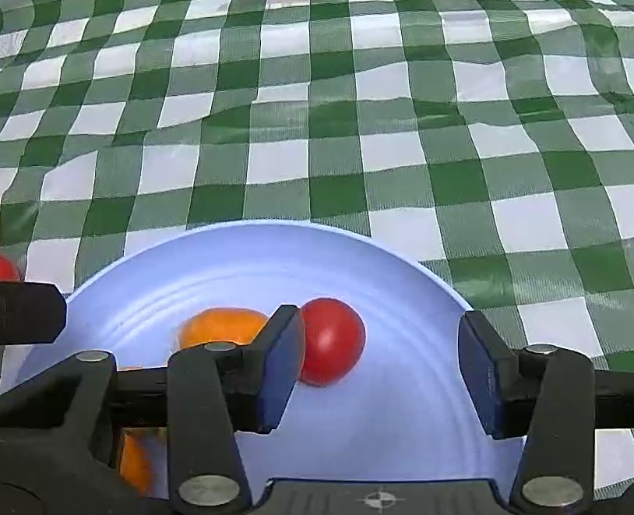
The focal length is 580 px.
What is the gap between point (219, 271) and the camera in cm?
25.6

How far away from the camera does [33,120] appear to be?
35.5 cm

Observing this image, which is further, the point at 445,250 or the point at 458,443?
the point at 445,250

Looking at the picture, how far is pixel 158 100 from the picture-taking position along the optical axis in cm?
35.7

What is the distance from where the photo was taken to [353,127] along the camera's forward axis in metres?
0.319

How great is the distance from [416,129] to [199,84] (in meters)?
0.147

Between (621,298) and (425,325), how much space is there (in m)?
0.097

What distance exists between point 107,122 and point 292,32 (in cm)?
13.8

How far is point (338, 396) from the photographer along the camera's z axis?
8.90 inches

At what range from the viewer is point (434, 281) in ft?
0.739

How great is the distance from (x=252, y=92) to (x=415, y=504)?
12.81 inches

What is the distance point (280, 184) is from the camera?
0.300 m

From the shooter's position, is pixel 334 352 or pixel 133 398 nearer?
pixel 133 398

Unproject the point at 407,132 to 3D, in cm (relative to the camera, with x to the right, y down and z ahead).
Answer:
(5.0, -6.9, 31.4)

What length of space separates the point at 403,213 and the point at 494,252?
0.048 meters

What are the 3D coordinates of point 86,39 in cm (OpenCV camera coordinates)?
(-18.5, -16.4, 40.9)

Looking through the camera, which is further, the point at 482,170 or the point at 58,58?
the point at 58,58

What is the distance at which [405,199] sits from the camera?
0.285 m

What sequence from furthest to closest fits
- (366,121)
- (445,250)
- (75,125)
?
(75,125), (366,121), (445,250)

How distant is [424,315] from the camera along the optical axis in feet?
0.761

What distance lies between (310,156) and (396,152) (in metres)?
0.046

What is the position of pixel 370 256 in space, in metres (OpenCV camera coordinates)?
(0.022, 0.000, 0.241)

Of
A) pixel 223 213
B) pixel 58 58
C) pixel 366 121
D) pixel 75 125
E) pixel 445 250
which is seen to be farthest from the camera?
pixel 58 58
